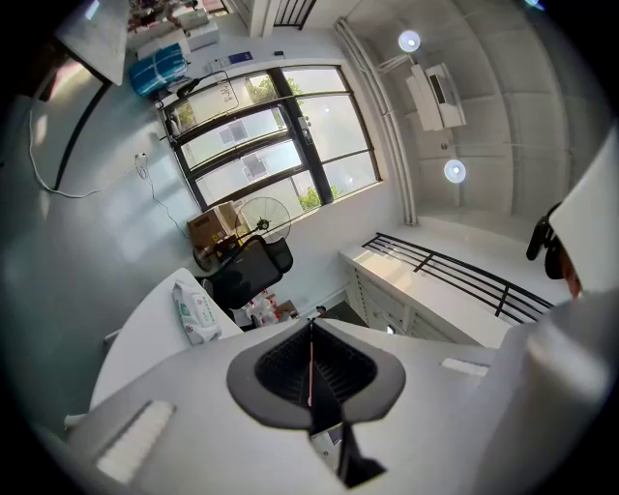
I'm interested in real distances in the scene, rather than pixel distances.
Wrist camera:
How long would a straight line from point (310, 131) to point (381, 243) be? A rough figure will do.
Approx. 3.1 m.

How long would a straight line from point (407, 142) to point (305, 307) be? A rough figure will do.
Approx. 5.2 m.

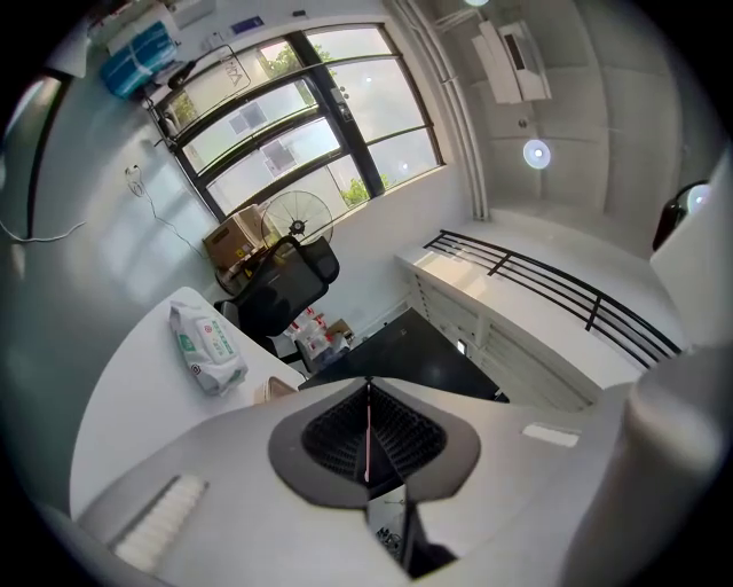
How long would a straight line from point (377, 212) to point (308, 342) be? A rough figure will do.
Approx. 2.4 m.

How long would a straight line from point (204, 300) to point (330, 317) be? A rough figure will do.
Approx. 3.0 m.

